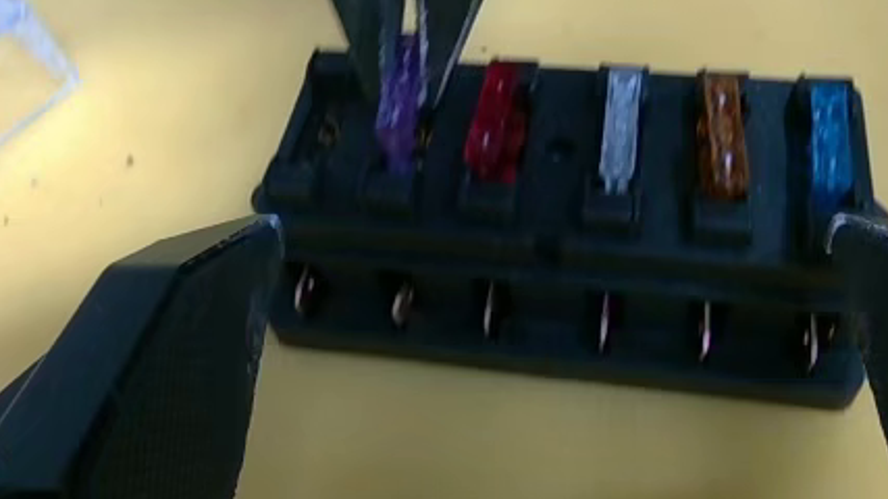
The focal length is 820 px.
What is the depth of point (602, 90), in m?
0.128
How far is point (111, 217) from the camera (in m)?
0.159
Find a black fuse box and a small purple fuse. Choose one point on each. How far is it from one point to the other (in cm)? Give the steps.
Black fuse box: at (550, 273), depth ≈ 12.0 cm
Small purple fuse: at (402, 94), depth ≈ 12.1 cm
Offset in the image plane ≈ 3.4 cm
Depth offset = 12.1 − 12.0 = 0.1 cm
Total distance = √(offset in the image plane² + depth offset²) = √(3.4² + 0.1²) = 3.4 cm
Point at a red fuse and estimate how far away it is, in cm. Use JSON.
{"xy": [493, 146], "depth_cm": 12.0}
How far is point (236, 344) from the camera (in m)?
0.085
